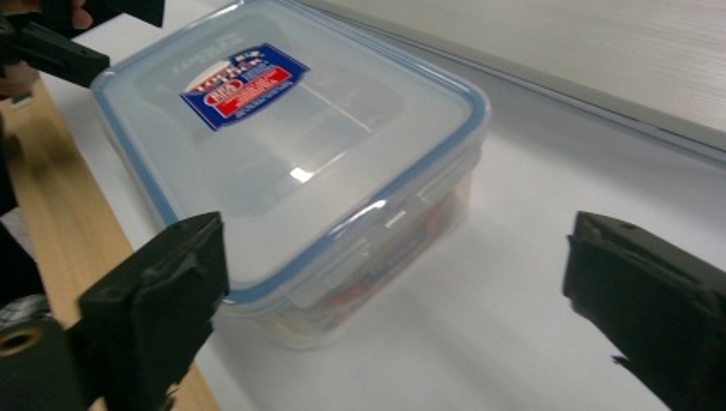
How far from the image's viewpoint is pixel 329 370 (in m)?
0.160

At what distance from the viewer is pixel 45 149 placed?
1.109 ft

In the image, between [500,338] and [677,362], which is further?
[500,338]

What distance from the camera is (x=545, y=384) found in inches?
5.55

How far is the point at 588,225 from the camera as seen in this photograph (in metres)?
0.083

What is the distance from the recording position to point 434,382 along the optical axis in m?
0.149

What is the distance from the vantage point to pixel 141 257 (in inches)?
2.68

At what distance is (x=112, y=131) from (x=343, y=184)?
12.2cm

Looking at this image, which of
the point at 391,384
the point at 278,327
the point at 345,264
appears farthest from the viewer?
the point at 278,327

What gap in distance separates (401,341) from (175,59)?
18.3 cm

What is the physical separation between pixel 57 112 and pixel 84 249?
0.686 feet

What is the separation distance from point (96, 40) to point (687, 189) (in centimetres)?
54.6

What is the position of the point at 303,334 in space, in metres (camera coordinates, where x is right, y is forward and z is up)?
(-0.027, 0.172, -0.060)

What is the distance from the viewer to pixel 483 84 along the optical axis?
0.245 m

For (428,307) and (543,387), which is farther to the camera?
(428,307)

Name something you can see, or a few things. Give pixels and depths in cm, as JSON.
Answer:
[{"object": "box", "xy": [291, 146], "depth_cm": 14.6}]

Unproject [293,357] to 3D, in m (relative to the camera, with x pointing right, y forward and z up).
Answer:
(-0.031, 0.166, -0.068)

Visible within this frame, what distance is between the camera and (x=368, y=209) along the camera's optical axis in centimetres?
12.4
